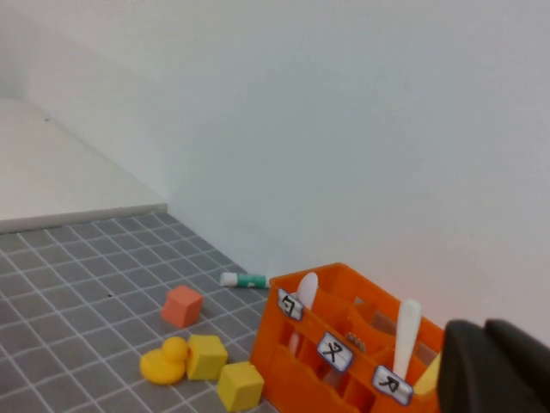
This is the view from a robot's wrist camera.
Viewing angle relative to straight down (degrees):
67
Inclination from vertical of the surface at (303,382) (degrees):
1
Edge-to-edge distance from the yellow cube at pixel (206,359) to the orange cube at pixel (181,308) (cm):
7
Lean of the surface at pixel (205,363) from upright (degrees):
3
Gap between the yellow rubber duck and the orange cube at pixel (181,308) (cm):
8
